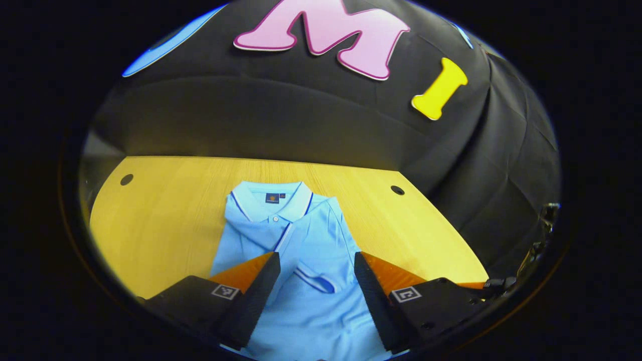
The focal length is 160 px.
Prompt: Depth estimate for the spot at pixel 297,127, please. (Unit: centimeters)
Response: roughly 35.0 centimeters

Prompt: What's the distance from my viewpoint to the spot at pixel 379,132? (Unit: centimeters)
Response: roughly 42.8 centimeters

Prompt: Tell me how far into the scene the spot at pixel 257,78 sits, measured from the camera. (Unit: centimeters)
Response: roughly 22.4 centimeters

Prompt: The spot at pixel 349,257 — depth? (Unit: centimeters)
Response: roughly 22.7 centimeters

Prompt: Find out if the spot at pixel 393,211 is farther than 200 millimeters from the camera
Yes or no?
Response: yes

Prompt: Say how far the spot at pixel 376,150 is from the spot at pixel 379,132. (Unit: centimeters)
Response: roughly 7.2 centimeters

